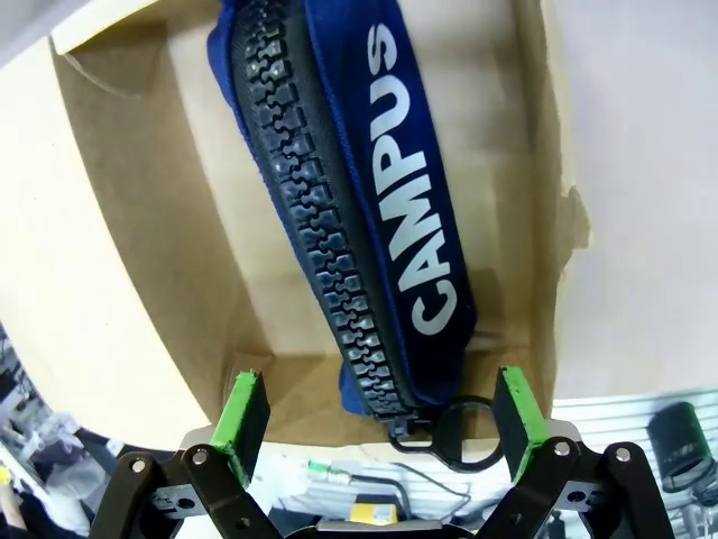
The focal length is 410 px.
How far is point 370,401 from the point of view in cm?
16.6

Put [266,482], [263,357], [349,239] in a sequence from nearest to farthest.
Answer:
1. [349,239]
2. [263,357]
3. [266,482]

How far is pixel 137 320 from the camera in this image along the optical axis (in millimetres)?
185

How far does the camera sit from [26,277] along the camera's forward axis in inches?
7.65

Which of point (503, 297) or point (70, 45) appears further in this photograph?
point (503, 297)

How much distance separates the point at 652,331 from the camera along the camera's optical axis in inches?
8.76

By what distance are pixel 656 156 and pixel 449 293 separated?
0.140 metres

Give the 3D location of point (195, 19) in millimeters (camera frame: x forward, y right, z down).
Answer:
(178, -88, -139)

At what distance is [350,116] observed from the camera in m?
0.122

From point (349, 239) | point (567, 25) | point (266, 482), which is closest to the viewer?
point (349, 239)

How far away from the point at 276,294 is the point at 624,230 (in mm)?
217

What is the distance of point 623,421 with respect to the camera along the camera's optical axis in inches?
17.80

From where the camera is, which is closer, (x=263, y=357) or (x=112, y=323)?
(x=112, y=323)

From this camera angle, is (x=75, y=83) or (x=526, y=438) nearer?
(x=526, y=438)

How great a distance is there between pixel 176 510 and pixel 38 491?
231.3cm

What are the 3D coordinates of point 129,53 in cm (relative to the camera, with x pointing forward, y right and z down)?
(15.8, -11.3, -11.1)

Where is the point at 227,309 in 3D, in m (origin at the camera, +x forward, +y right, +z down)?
(0.245, -0.081, 0.020)

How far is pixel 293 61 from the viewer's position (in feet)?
0.351

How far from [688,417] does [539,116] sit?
53.3 cm

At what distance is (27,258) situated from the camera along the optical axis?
0.185 meters

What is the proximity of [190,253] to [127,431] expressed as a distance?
0.480 ft

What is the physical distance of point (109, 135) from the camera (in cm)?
15.6

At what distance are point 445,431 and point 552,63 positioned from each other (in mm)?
166
